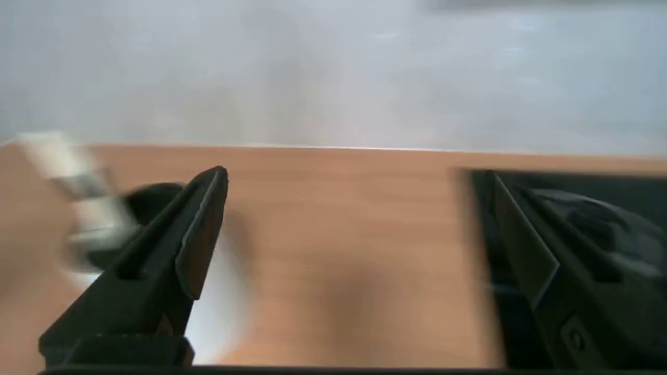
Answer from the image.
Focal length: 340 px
What is the depth value of the spot at pixel [306, 51]? In inches, please. Round it.
=> ~28 inches
How far back from the lens is the spot at pixel [105, 244]? In inches, please. Round it.
=> ~14 inches
Say whether the spot at pixel [420, 280] is located less than 38 inches from the camera that shot this.
=> Yep
Camera-to-spot at pixel [289, 339] range? In inches, please. Round it.
=> ~19 inches
How much distance separates the camera from the spot at pixel [262, 208]? In inches, please. Round it.
=> ~28 inches
